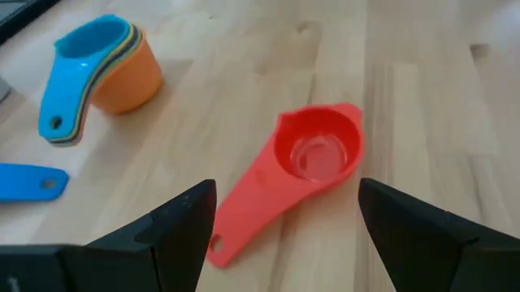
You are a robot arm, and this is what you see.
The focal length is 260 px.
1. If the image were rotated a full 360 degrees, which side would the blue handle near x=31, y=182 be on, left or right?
left
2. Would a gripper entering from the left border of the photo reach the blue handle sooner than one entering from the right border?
yes
